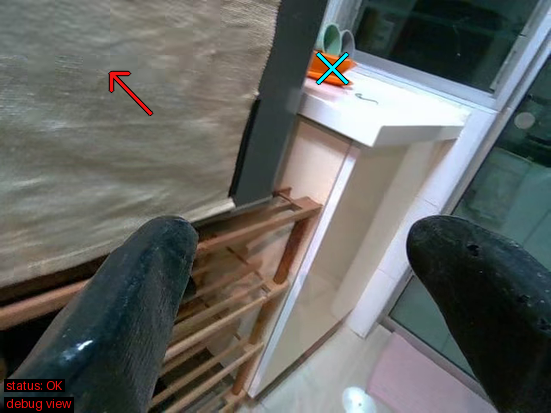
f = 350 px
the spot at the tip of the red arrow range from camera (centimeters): 24.4
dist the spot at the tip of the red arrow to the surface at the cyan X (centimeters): 67.4
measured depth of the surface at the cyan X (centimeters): 82.6
